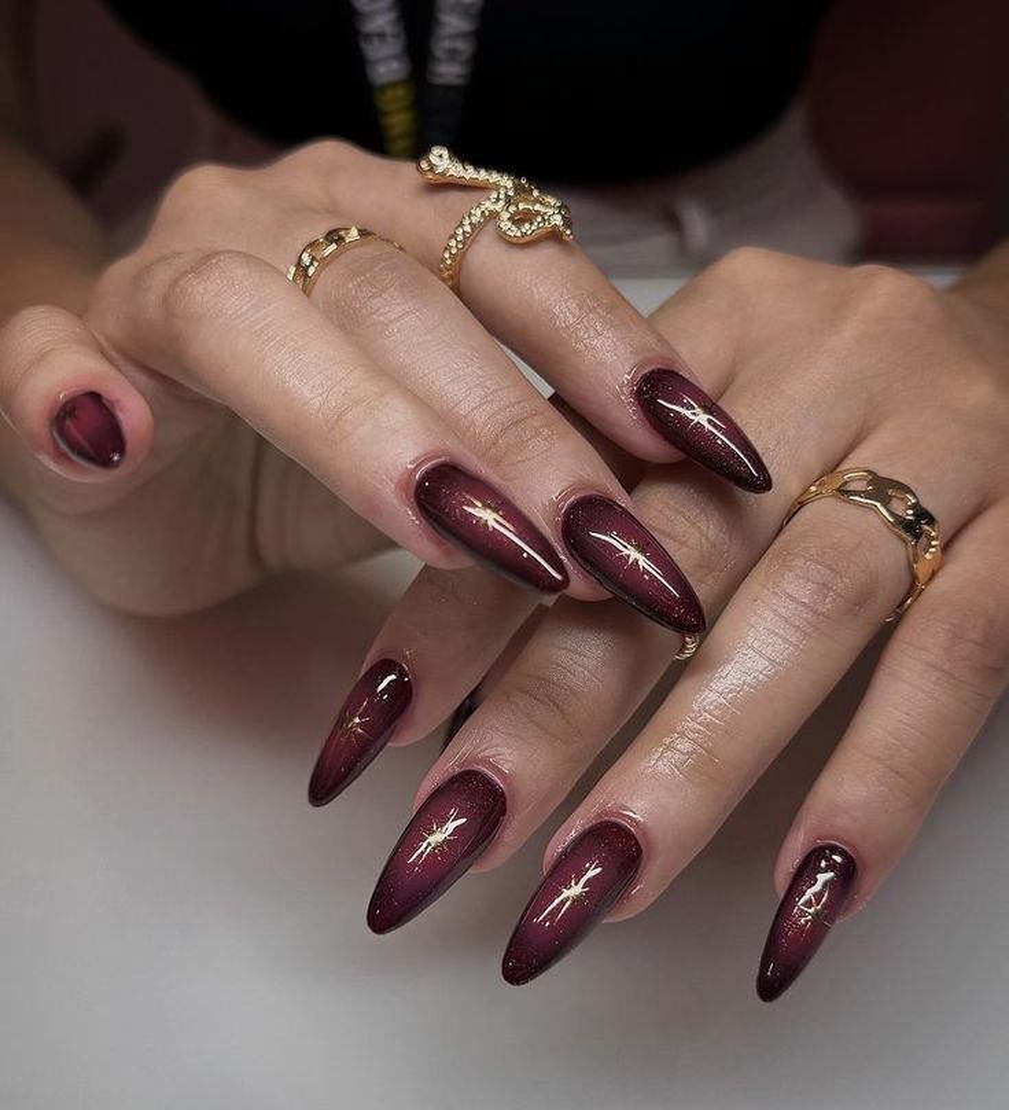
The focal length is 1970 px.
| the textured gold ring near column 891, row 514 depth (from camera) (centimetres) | 28 |
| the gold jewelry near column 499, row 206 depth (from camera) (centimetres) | 29 |
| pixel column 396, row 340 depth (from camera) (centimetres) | 27 |
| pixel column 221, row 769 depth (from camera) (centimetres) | 31 |
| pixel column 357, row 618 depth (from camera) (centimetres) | 34 |
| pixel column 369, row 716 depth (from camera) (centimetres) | 27 |
